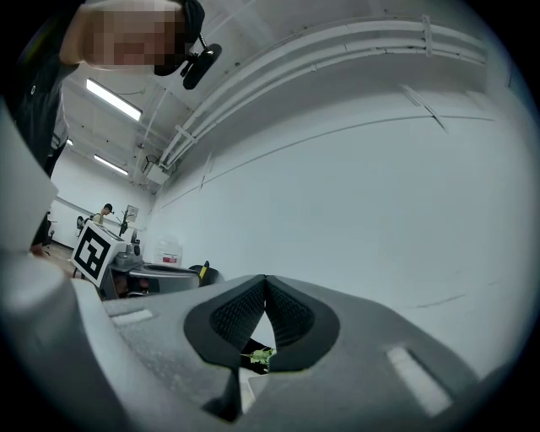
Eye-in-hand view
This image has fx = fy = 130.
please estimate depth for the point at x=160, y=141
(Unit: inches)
The depth is 86.4 inches.

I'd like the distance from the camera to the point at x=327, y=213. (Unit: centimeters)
Maybe 64.0 centimeters.

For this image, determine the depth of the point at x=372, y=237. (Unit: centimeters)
It's 48.0 centimeters away.

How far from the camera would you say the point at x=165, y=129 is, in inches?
Somewhere near 81.5 inches.

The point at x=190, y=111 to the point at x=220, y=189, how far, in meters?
It's about 2.074 meters.

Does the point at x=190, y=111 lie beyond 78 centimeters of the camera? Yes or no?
yes

